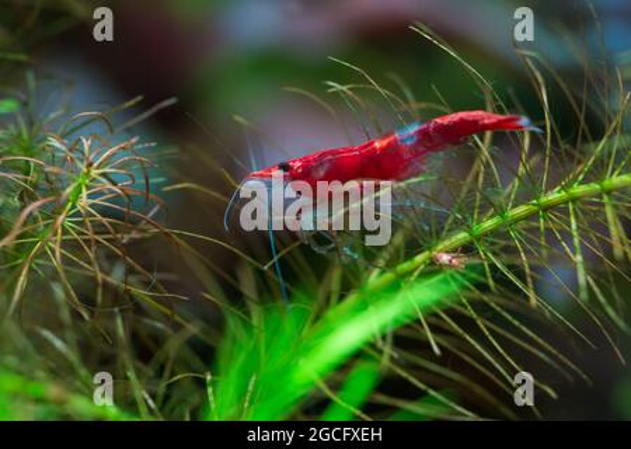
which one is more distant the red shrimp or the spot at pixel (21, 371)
The spot at pixel (21, 371).
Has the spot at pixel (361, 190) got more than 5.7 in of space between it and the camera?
No.
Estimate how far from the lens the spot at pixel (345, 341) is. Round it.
Approx. 4 in.
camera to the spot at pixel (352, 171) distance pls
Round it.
Approx. 3 in.
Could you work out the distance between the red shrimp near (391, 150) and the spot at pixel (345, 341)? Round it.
Approx. 1 in.
